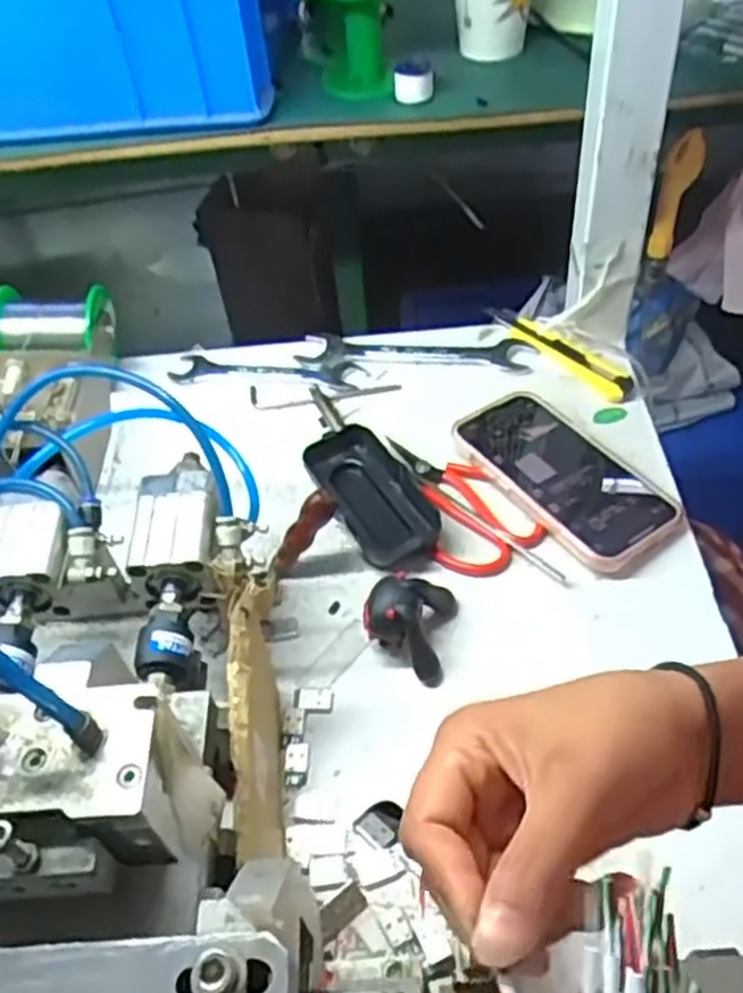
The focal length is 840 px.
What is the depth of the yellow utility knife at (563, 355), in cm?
63.5
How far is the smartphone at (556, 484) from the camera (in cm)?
54.6
